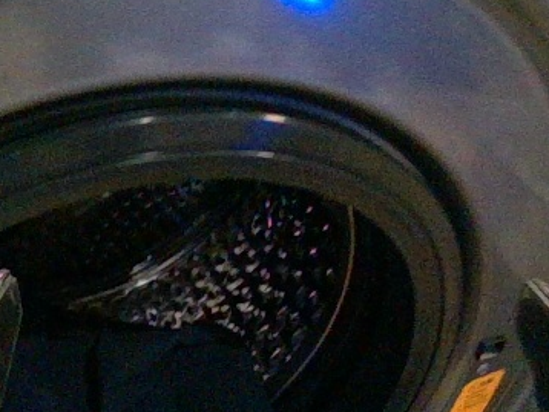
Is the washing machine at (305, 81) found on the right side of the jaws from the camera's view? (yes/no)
Yes

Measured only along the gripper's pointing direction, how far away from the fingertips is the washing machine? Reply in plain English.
Approximately 11.0 cm.

